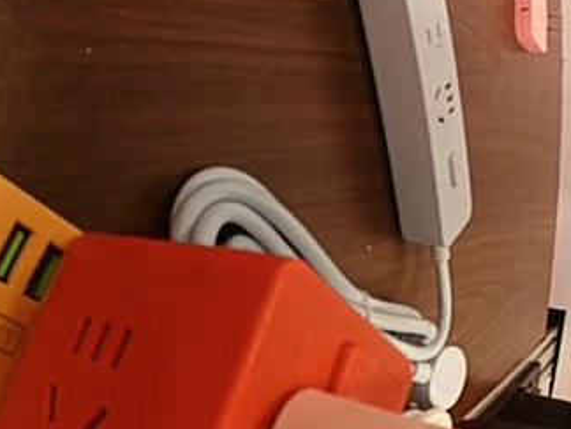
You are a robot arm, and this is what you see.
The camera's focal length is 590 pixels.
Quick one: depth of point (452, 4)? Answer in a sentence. Judging by eye, point (452, 4) is 35.5 cm from the camera.
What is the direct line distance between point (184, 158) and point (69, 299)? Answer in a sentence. Measured in 3D, the distance from point (184, 158) to point (69, 299) is 9.2 cm.
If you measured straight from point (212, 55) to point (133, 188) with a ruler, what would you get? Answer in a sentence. The estimated distance from point (133, 188) to point (212, 55) is 5.5 cm.
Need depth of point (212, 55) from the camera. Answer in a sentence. Along the camera's viewing axis, point (212, 55) is 19.8 cm out.
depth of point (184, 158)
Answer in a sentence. Point (184, 158) is at a depth of 19.1 cm.
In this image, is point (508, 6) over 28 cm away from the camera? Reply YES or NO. YES
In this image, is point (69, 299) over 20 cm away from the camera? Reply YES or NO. NO
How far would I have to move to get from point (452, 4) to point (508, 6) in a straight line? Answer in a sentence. The 3D distance between point (452, 4) and point (508, 6) comes to 12.5 cm.
